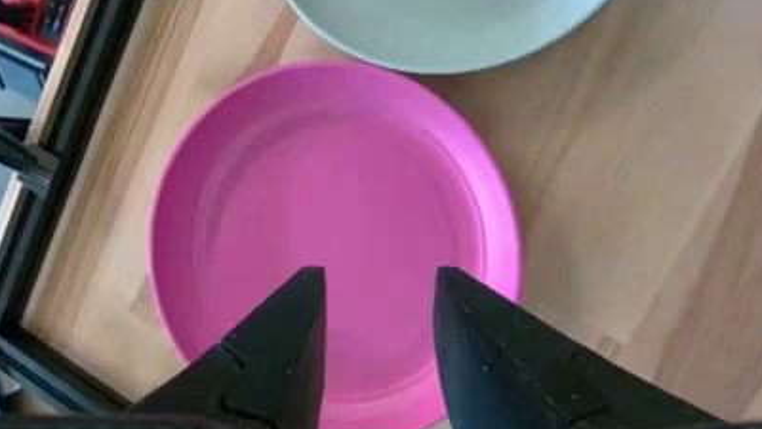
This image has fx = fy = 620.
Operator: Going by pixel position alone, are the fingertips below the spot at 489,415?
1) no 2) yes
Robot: 1
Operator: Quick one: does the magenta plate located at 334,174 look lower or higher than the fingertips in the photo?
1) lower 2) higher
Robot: 2
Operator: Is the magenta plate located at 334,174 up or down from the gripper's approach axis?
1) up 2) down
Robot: 2
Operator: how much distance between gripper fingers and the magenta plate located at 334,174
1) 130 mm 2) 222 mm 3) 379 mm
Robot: 2
